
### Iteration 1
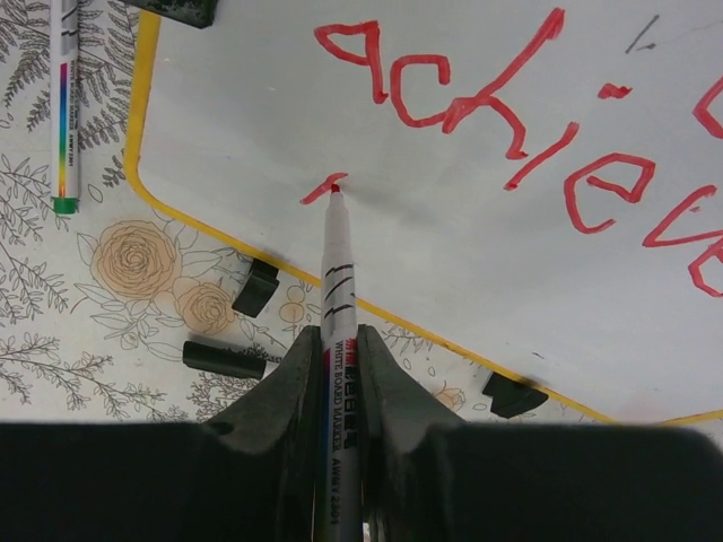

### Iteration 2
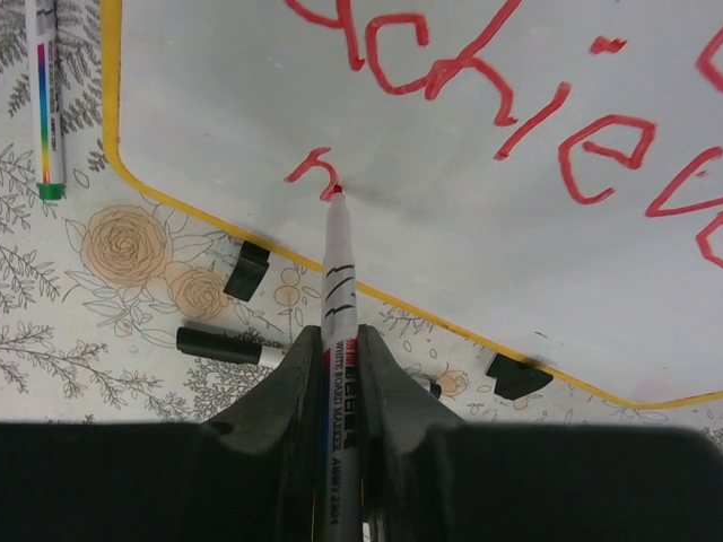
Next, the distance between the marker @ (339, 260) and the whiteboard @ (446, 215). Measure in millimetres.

50 millimeters

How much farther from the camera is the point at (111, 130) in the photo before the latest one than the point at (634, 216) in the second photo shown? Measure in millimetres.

60 millimeters

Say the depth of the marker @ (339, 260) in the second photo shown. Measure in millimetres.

146 millimeters

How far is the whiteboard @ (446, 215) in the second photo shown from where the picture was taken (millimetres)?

176 millimeters

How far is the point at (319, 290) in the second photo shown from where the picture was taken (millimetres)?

249 millimeters

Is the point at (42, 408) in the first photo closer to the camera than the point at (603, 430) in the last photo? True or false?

False

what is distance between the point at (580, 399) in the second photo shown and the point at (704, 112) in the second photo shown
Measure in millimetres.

212 millimeters

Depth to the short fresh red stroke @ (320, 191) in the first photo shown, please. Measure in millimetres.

179 millimeters

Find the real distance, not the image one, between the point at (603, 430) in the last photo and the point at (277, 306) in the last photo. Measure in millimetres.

222 millimeters

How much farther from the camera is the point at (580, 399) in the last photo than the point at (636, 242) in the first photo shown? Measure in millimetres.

129 millimeters

